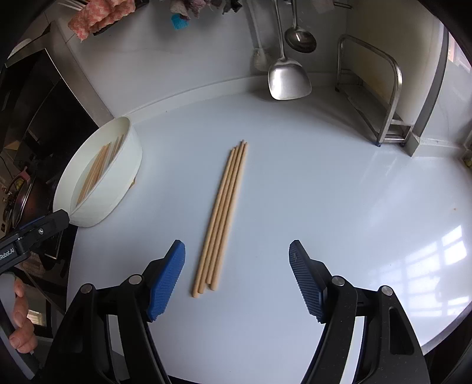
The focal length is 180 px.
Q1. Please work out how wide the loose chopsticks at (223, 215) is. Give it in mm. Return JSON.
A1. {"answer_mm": 30}

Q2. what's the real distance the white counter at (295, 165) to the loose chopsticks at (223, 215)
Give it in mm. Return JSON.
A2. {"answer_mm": 133}

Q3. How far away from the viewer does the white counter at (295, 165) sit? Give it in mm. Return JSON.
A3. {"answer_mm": 265}

